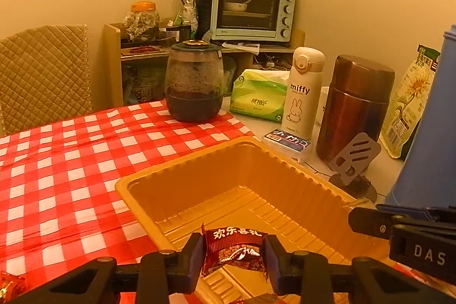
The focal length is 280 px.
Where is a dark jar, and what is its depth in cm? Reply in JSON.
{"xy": [195, 83], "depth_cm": 54.1}
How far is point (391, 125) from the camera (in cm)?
59.9
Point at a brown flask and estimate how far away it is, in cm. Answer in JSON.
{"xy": [354, 106], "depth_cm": 43.3}
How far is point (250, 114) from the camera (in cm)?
64.6
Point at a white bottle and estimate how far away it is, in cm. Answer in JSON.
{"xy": [302, 90], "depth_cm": 51.3}
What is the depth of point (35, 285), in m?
0.24
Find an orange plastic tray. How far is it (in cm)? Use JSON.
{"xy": [205, 174], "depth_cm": 37.9}
